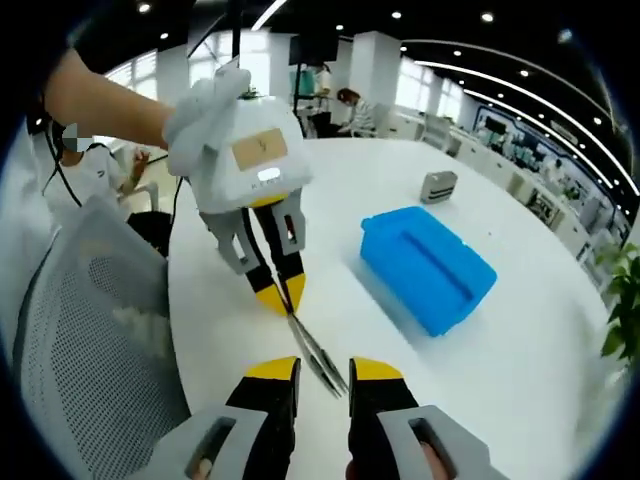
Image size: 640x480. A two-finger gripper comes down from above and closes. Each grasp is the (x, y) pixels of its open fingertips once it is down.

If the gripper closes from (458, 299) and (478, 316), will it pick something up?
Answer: Yes

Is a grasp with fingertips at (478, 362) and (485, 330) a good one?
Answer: No

